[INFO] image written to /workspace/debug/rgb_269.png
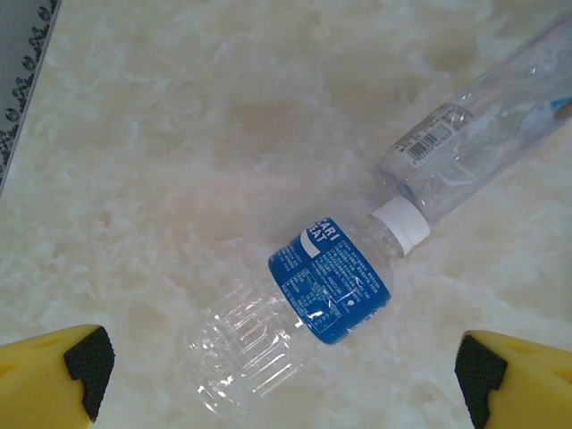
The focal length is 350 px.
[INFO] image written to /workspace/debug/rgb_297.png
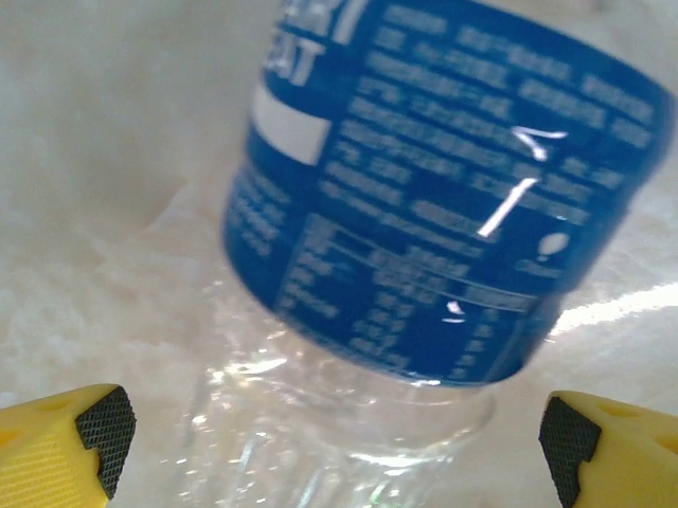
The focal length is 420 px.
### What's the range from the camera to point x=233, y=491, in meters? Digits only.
0.170

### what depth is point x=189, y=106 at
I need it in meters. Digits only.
0.115

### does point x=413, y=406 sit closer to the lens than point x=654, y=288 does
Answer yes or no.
no

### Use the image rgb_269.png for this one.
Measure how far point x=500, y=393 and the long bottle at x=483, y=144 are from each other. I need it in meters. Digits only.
0.173

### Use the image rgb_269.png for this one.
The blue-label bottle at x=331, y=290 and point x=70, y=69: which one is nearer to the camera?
blue-label bottle at x=331, y=290

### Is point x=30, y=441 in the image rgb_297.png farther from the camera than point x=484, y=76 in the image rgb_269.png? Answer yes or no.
no

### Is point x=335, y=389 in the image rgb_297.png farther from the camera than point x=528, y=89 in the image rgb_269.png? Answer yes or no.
no

